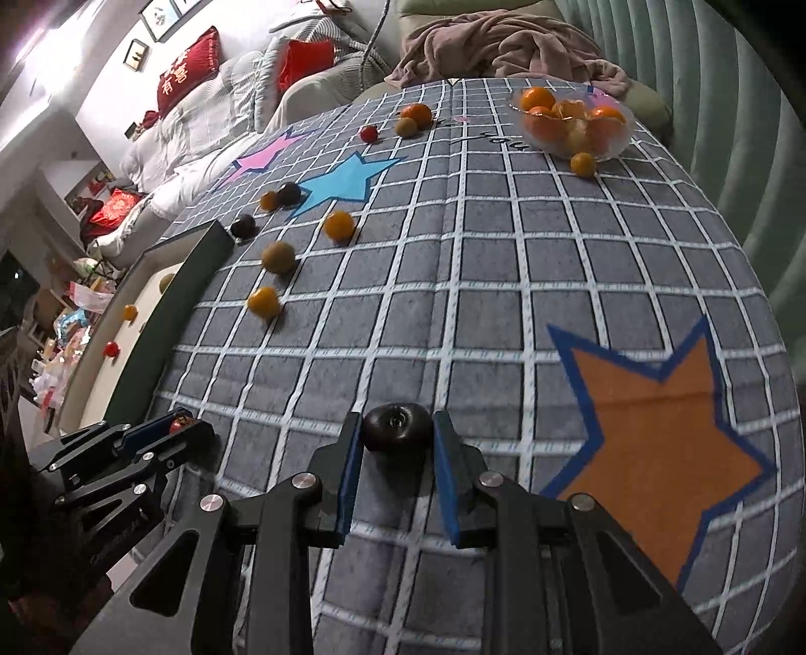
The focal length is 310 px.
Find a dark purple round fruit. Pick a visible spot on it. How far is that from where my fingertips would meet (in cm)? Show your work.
Where the fingertips would meet: at (398, 429), depth ≈ 12.9 cm
Dark purple round fruit: at (390, 428), depth ≈ 10.8 cm
Forward = object depth - fingertip depth = 10.8 - 12.9 = -2.1 cm
Right of the fingertips ≈ -0.3 cm
Down from the fingertips ≈ -0.6 cm
Straight-line distance = √(forward² + right² + down²) = √((-2.1)² + (-0.3)² + (-0.6)²) = 2.2 cm
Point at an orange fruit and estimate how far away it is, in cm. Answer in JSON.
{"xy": [538, 96], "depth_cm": 20.0}
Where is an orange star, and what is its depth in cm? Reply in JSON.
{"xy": [642, 458], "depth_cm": 9.2}
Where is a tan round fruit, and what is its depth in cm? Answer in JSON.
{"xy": [278, 258], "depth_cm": 20.7}
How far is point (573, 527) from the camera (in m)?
0.054
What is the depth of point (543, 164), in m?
0.212
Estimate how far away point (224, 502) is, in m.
0.062
